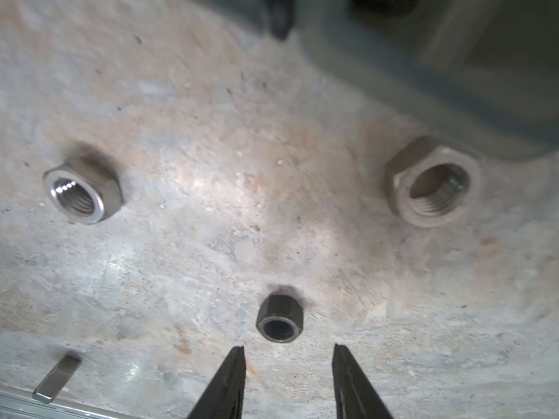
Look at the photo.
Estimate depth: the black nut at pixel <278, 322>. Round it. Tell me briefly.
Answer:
About 0.11 meters from the camera.
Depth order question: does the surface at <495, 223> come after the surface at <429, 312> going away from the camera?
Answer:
No
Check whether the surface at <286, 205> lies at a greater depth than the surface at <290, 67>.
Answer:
Yes
